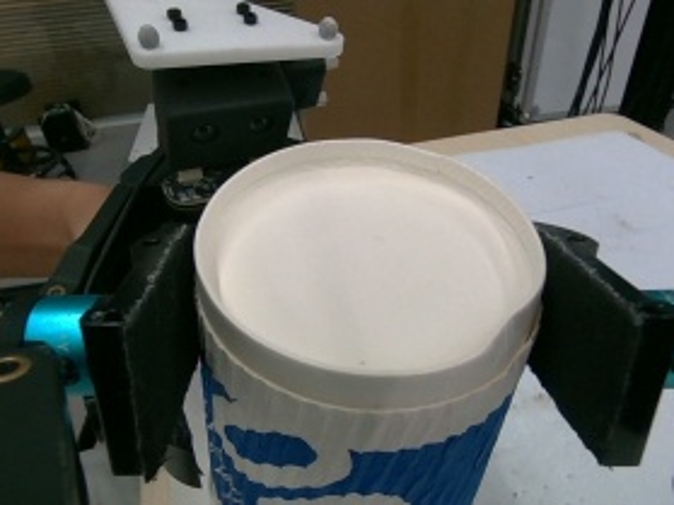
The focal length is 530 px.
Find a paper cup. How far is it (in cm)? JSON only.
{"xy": [370, 254], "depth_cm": 9.1}
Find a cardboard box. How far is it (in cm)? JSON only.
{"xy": [414, 80], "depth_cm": 188.4}
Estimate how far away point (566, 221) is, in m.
0.447
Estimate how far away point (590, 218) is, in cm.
44.7
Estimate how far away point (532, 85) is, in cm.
192.8
